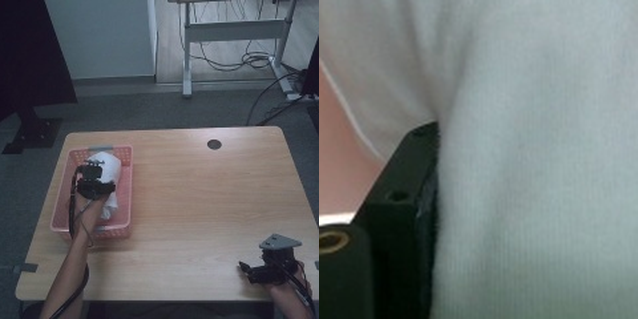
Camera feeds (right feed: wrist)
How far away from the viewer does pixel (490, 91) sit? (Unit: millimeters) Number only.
73
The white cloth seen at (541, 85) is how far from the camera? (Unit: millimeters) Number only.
70
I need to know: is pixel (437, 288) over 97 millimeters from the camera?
Nope
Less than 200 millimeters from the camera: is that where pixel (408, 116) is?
Yep
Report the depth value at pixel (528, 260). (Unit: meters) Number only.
0.064
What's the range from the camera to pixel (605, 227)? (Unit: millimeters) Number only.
63
